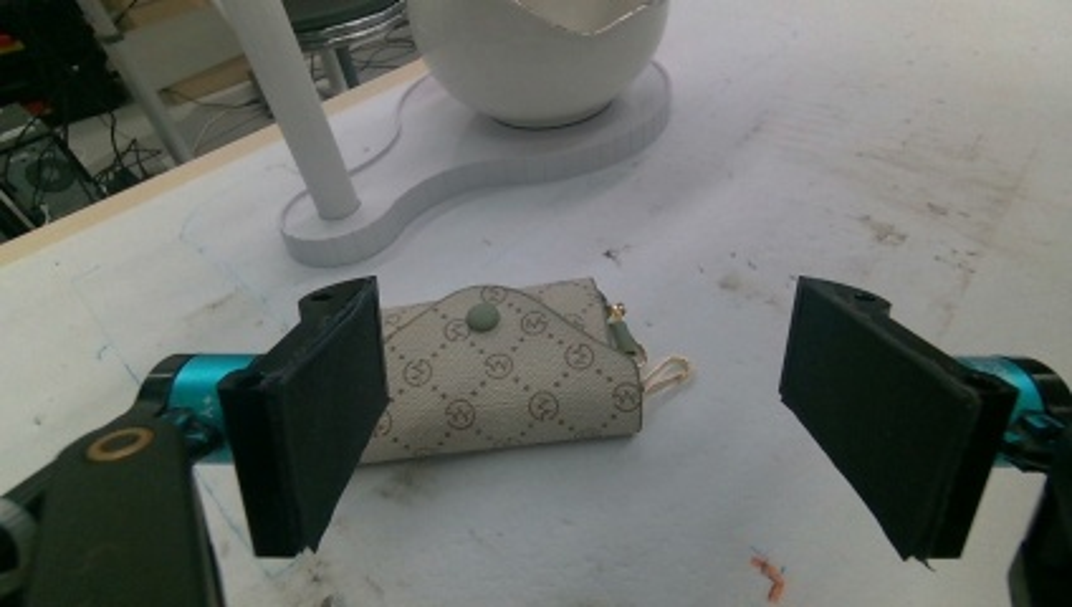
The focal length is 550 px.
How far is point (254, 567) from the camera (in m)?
0.157
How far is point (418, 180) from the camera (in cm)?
27.7
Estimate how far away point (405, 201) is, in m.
0.271
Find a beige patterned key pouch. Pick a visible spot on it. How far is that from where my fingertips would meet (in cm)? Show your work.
Where the fingertips would meet: pixel (582, 339), depth ~ 11.4 cm
Beige patterned key pouch: pixel (506, 373), depth ~ 16.3 cm
Forward = object depth - fingertip depth = 16.3 - 11.4 = 4.9 cm
Right of the fingertips ~ -1.8 cm
Down from the fingertips ~ 1.3 cm
Distance = sqrt(forward**2 + right**2 + down**2) = sqrt(4.9**2 + (-1.8)**2 + 1.3**2) = 5.4 cm
